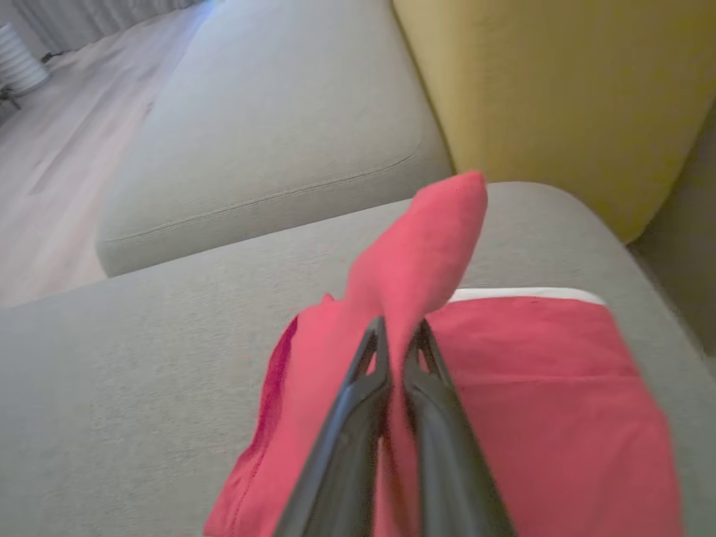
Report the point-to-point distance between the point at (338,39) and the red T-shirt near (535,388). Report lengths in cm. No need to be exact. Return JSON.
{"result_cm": 75}

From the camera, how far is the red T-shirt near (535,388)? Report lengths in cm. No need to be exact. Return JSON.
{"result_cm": 19}

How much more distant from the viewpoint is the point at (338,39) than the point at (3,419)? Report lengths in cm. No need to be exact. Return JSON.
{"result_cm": 41}

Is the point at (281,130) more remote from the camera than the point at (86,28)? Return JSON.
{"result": false}

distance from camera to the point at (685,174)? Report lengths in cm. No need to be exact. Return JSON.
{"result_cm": 45}

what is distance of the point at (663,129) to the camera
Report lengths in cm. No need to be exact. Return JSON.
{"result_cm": 40}

